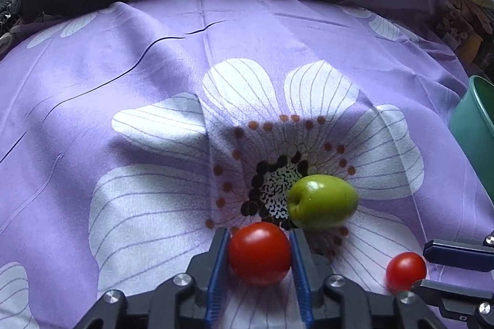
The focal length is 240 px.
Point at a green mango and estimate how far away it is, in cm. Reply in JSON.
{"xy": [321, 201], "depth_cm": 12.1}
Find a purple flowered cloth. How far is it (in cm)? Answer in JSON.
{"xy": [131, 129], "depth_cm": 11.9}
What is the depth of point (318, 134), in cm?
14.8
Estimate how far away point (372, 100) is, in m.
0.170
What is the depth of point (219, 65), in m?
0.179
